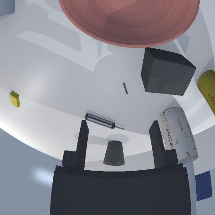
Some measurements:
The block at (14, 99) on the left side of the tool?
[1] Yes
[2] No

[1]

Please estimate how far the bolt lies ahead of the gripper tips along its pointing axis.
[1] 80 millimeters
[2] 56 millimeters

[1]

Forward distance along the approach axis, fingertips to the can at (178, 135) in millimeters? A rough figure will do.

7 millimeters.

